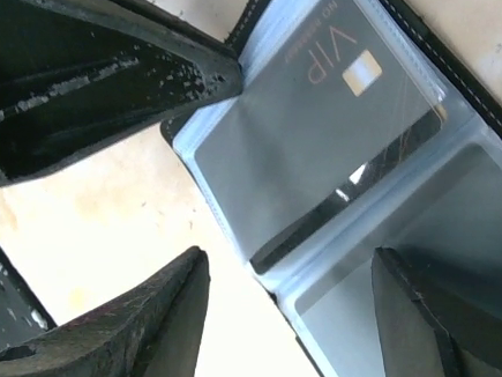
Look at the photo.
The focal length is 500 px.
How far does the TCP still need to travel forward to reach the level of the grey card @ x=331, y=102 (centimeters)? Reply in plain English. Measured along the approach axis, the fingertips are short of the grey card @ x=331, y=102 by 4.2 centimeters.
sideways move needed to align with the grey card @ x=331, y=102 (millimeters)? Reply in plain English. The side-to-side move that centers the gripper on the grey card @ x=331, y=102 is 12 millimeters to the right.
